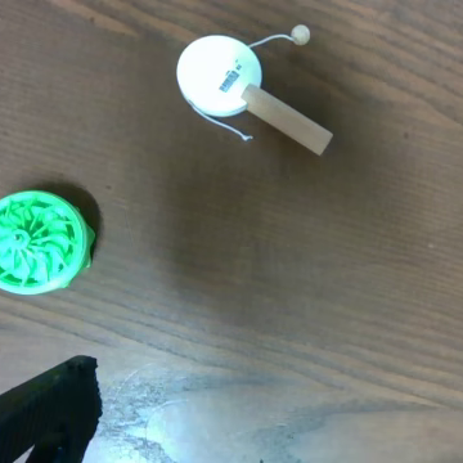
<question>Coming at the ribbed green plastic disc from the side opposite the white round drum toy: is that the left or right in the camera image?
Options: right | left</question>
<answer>left</answer>
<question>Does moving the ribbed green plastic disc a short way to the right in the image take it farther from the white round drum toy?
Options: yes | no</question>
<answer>no</answer>
